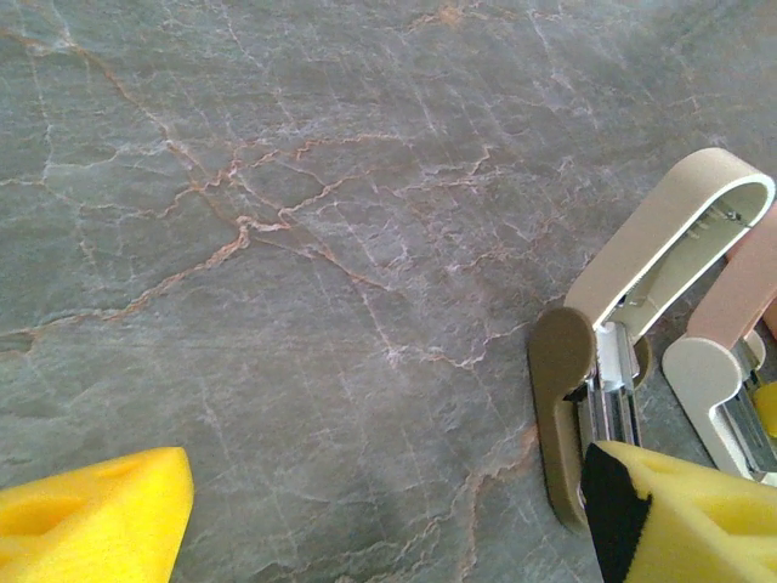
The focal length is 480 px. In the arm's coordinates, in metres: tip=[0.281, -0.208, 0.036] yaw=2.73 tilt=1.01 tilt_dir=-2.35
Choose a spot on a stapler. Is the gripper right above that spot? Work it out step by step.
Stapler: pixel (589, 349)
Going straight down, the gripper lands at: (336, 479)
Gap right in the picture ≈ 0.066 m
Gap up in the picture ≈ 0.036 m
Picture right, in the arm's axes = (cos(yaw), sin(yaw)) = (cos(2.73), sin(2.73)) = (-0.916, 0.400)
Picture up, in the arm's axes = (-sin(yaw), cos(yaw)) = (-0.400, -0.916)
Move = gap right · picture right + gap up · picture up = 0.066 · (-0.916, 0.400) + 0.036 · (-0.400, -0.916) = (-0.075, -0.007) m
Goal = tip + move = (0.281, -0.208) + (-0.075, -0.007) = (0.206, -0.215) m
Distance to move = √((-0.075)² + (-0.007)²) = 0.075 m
Lined up (within 0.02 m)? 0.075 ≥ 0.02, so no
